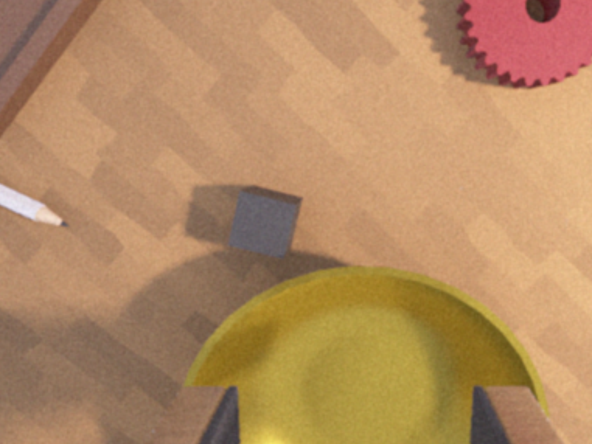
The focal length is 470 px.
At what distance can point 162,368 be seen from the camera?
229 mm

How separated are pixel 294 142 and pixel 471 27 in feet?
0.276

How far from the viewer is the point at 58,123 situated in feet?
0.700

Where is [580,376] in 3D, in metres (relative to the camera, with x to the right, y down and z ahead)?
(0.134, 0.073, 0.202)

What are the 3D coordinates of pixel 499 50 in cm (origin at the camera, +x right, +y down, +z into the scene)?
(7.7, -6.5, 16.6)

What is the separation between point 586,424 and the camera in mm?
206

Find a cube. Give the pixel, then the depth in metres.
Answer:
(264, 221), 0.186 metres

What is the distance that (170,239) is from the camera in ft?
0.710

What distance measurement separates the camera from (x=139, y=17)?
200mm

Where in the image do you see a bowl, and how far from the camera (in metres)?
(359, 430), 0.218 metres

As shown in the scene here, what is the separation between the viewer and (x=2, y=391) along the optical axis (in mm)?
242

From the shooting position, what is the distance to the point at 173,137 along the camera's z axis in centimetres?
20.8

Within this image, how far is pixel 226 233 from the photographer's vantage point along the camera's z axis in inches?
8.37
